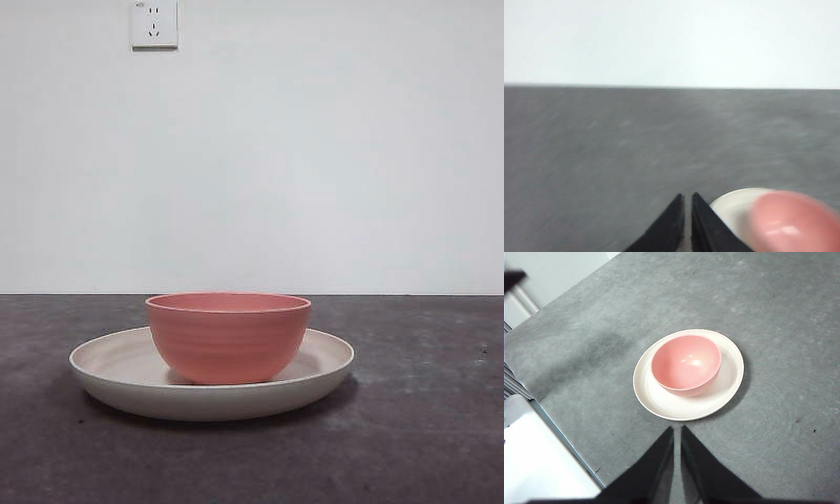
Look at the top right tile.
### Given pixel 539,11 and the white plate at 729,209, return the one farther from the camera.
Pixel 539,11

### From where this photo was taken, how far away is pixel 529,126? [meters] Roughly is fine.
About 0.55 meters

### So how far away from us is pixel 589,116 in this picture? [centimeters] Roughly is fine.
About 61 centimeters

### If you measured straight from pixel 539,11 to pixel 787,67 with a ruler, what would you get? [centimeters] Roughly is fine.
About 71 centimeters

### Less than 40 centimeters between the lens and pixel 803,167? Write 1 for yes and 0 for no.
0

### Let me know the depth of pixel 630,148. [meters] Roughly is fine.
About 0.53 meters

